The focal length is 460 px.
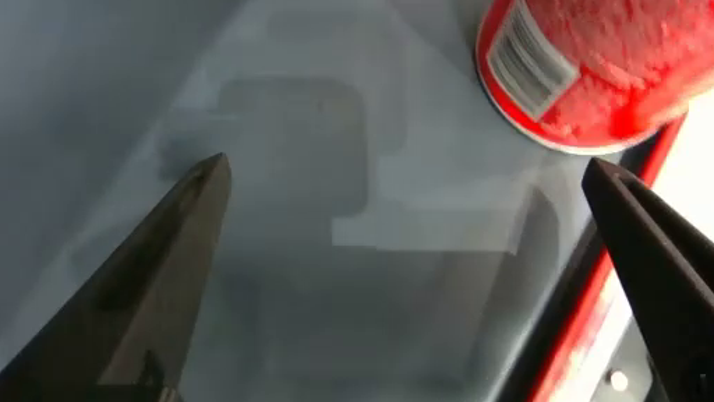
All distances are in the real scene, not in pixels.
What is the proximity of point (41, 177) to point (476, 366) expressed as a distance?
0.500ft

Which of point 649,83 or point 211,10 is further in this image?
point 211,10

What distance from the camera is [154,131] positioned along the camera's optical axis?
0.15 meters

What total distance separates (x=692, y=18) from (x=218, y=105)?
0.432ft

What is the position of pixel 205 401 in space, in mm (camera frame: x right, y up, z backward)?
(-44, -59, -137)

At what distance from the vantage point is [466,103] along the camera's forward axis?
147mm

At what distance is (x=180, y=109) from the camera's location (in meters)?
0.15

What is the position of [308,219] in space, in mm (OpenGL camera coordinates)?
(-15, -6, -145)

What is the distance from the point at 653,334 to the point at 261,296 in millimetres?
104

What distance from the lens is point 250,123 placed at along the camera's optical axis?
15.2 centimetres

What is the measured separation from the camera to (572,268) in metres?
0.14

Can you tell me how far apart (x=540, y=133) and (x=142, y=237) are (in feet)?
0.37

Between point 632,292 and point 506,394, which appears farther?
point 506,394

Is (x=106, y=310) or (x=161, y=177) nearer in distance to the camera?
(x=106, y=310)

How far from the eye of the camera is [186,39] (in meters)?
0.16

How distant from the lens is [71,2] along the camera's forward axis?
0.545ft

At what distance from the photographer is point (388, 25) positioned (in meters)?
0.15
